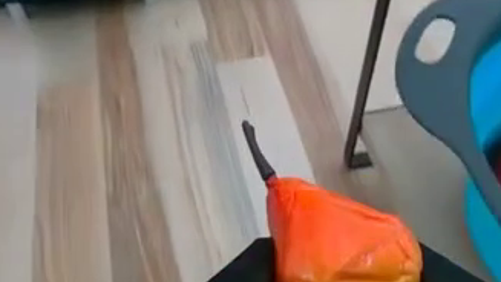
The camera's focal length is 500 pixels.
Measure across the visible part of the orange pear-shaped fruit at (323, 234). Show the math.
Real size: about 2.4 cm
Endpoints: (275, 243), (400, 222)
Apparent size = sqrt((400 - 275)^2 + (243 - 222)^2) = 127 px
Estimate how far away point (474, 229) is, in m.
0.237
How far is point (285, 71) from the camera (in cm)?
38.3
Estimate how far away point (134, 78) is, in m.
0.373
